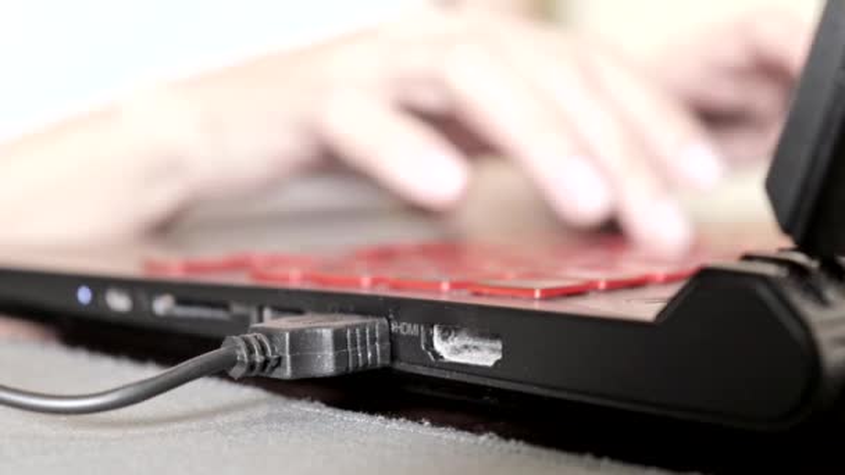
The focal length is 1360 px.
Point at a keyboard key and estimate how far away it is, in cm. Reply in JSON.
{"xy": [534, 288], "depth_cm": 22.7}
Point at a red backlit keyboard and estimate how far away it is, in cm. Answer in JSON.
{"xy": [457, 267], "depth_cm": 28.5}
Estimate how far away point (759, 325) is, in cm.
20.1
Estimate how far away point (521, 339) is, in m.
0.217
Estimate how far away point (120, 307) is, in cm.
27.1
